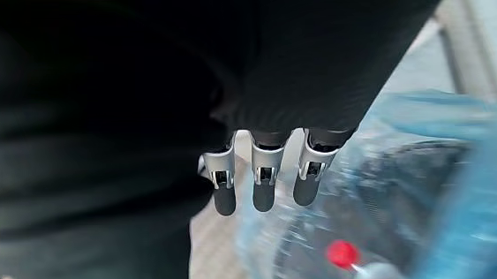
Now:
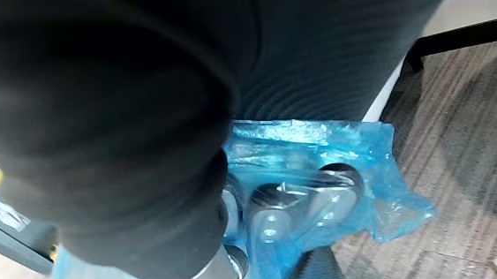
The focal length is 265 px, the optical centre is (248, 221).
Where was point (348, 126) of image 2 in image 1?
moved
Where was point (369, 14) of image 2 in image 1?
on the gripper
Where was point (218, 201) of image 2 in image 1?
on the gripper
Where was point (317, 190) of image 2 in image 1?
moved
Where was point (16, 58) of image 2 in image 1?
on the gripper
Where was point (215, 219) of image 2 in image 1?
on the gripper
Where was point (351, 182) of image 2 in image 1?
moved
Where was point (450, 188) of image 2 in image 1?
out of view
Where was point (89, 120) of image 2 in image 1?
on the gripper
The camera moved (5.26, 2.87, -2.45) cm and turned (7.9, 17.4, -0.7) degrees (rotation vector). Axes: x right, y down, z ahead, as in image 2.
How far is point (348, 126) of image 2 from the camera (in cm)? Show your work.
In image 1: it moved, so can't triangulate
Estimated depth ≈ 10.0 cm
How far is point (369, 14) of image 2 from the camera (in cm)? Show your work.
In image 1: it moves with the camera, so can't triangulate
Estimated depth ≈ 6.3 cm
